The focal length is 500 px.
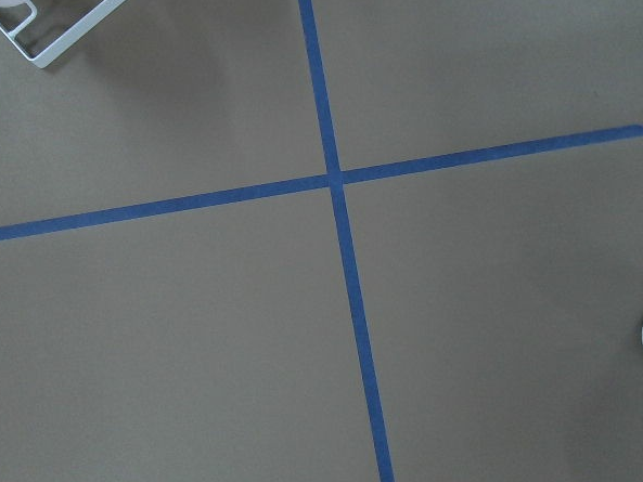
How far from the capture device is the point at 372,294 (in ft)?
1.219

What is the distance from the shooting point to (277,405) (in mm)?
366

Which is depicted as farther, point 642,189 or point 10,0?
point 642,189

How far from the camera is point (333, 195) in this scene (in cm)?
37.6

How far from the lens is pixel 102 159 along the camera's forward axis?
14.77 inches

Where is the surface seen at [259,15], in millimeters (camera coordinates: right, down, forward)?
(-47, -172, 384)

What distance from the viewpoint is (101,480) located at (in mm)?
360

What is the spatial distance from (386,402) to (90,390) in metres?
0.216

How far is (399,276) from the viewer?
0.373 metres

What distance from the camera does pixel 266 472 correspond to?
0.362 m

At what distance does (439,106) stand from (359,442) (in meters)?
0.255

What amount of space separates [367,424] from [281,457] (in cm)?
6.6

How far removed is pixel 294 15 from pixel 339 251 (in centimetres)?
18.3

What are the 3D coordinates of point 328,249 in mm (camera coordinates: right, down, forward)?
(5, 6, 373)

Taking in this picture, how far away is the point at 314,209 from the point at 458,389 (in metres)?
0.168

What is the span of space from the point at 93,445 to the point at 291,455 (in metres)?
0.143

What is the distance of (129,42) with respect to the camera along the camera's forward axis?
15.00 inches

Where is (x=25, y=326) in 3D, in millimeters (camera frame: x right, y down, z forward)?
(-217, 63, 366)

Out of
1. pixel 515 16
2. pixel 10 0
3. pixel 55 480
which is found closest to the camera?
pixel 10 0

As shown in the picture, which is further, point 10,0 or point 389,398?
point 389,398

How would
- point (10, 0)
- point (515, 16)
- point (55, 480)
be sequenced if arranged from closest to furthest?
point (10, 0), point (55, 480), point (515, 16)

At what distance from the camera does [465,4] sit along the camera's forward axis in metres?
0.387
